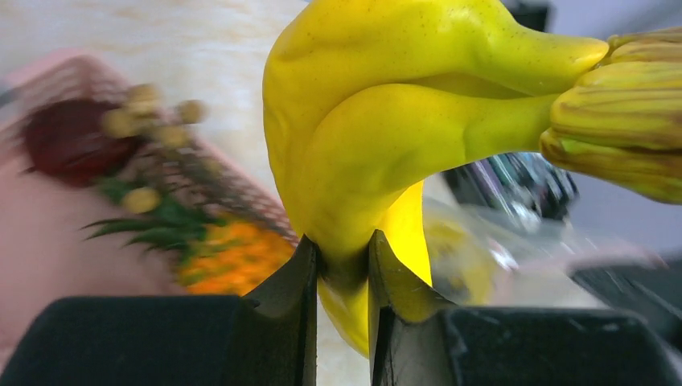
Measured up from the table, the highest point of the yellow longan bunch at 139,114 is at ten centimetres.
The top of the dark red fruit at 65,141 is eight centimetres above the table.
